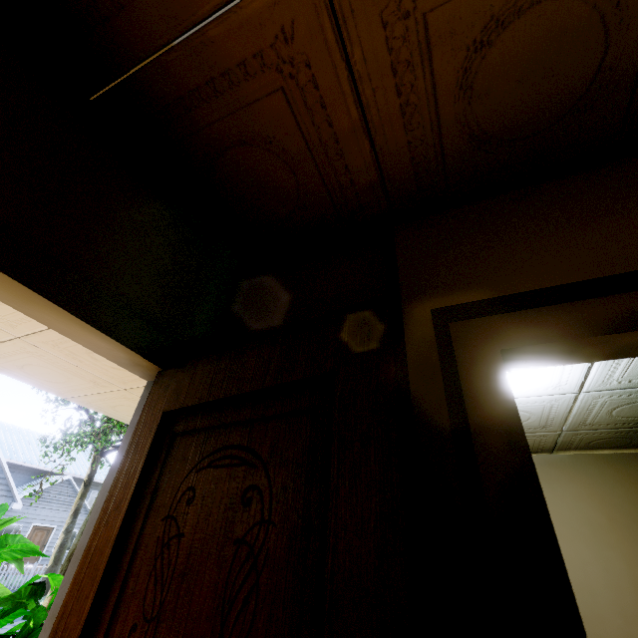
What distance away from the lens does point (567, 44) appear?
2.96 feet

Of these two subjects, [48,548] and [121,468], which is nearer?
[121,468]

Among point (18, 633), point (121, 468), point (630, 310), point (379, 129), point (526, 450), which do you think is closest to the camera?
point (526, 450)

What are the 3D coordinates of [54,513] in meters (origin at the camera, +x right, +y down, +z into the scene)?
(-19.37, 14.26, 23.34)

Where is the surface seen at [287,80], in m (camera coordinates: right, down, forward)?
(-0.10, -0.76, 1.02)

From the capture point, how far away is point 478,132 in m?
1.10

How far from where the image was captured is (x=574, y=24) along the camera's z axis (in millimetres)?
869

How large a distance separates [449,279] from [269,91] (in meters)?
0.87

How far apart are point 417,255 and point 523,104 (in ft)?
1.85

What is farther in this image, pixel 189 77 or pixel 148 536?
pixel 189 77

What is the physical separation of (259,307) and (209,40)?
96 centimetres

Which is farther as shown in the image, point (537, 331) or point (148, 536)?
point (537, 331)

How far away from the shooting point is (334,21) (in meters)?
0.90

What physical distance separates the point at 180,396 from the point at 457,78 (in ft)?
4.32

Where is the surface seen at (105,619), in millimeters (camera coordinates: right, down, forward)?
(-497, 699, 742)

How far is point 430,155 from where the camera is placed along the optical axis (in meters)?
1.17

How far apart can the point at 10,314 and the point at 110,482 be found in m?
1.99

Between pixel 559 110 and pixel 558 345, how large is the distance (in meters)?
0.77

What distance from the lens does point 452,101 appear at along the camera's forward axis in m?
1.03

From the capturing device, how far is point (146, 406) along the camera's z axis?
1.12m

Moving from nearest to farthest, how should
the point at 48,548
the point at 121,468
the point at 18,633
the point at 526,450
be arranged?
the point at 526,450 < the point at 121,468 < the point at 18,633 < the point at 48,548

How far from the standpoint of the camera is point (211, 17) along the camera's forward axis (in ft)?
3.11

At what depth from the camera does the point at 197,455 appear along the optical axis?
2.88 ft
